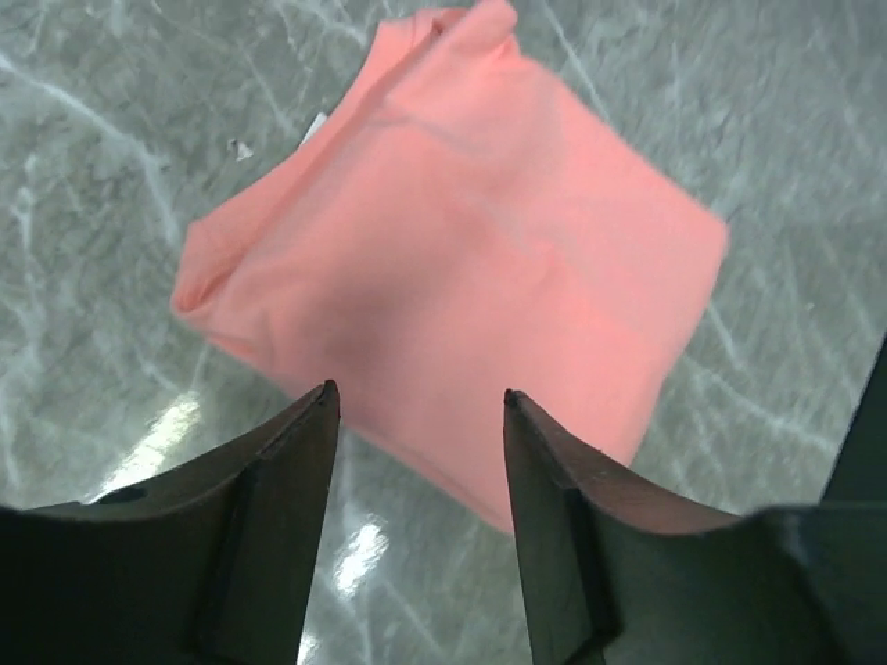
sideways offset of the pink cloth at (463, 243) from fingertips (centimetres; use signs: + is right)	+1.5
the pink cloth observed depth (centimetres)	27.8
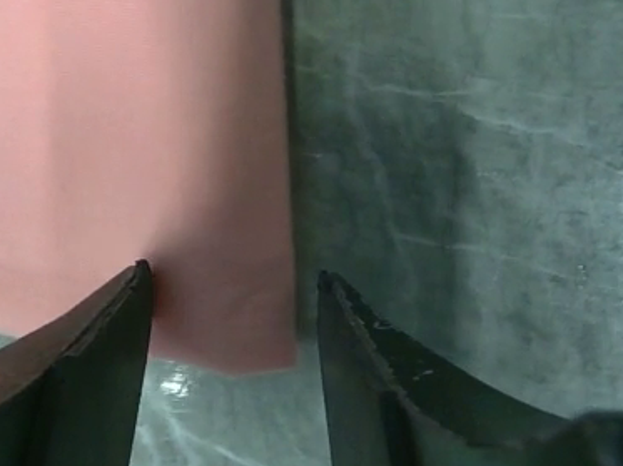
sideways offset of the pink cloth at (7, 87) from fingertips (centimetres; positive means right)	-5.7
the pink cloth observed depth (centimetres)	16.1
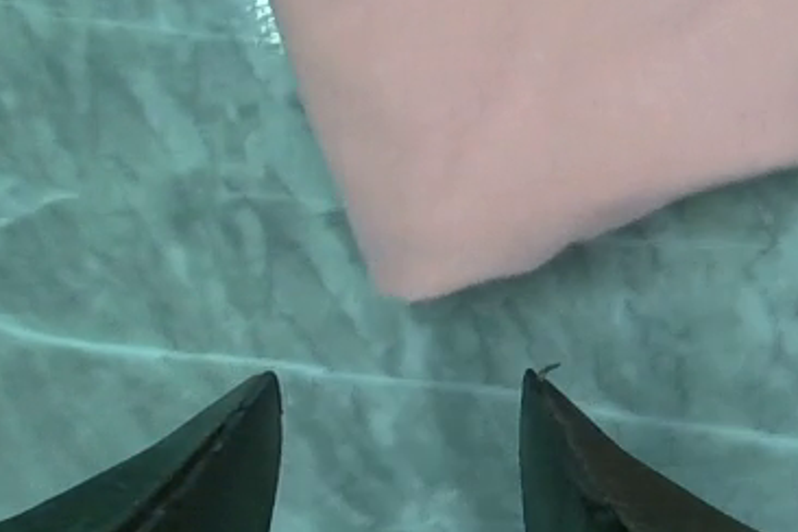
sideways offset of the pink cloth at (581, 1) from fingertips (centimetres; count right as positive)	+3.4
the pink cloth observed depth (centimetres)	16.3
